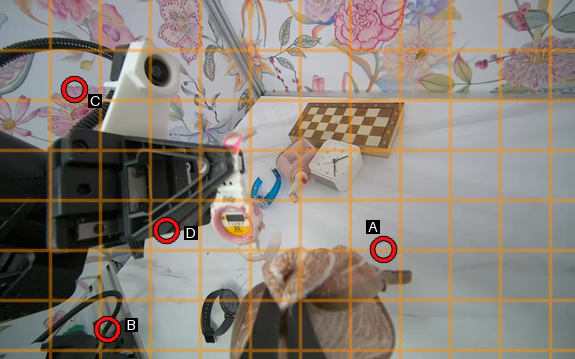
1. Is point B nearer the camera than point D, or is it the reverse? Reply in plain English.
Pretty sure it's point D.
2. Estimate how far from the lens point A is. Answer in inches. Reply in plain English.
About 12.4 inches.
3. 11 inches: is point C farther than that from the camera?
yes
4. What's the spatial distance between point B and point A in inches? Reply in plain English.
It's about 24.0 inches.
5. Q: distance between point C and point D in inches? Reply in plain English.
About 22.6 inches, straight-line.
